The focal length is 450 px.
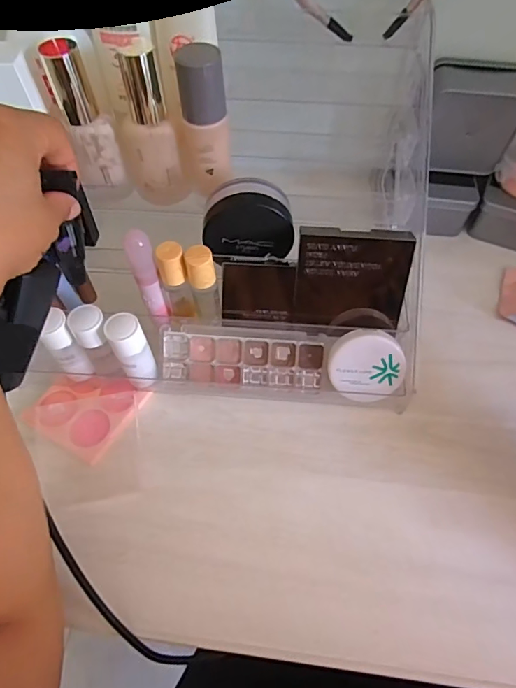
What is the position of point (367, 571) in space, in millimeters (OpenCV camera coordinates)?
(72, 151, 298)

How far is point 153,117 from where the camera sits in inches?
12.35

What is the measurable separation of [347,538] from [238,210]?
0.24m

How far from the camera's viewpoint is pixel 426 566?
11.89 inches

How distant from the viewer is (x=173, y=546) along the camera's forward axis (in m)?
0.31

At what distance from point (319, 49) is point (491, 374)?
0.31 metres

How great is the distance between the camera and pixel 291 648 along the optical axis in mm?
277

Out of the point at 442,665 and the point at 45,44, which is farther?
the point at 45,44

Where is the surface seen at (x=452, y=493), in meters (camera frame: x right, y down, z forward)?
(0.141, 0.108, 0.327)

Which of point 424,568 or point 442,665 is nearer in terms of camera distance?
point 442,665

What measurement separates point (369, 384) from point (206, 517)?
15.4 centimetres

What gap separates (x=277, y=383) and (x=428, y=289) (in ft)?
0.58

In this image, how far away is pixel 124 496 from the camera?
0.33 m

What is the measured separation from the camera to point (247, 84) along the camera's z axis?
38.9cm

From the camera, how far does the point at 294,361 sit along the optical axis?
351mm

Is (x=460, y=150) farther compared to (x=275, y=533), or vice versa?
(x=460, y=150)

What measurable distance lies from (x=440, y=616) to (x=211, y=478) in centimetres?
17.5

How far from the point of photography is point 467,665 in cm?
27.3

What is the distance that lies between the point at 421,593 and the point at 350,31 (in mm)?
426

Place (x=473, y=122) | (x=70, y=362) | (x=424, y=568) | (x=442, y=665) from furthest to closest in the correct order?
(x=473, y=122) > (x=70, y=362) > (x=424, y=568) > (x=442, y=665)

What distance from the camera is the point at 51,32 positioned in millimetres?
308

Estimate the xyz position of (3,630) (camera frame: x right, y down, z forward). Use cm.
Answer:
(-12.1, 13.6, 21.3)

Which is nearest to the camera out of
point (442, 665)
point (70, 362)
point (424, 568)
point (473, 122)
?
point (442, 665)
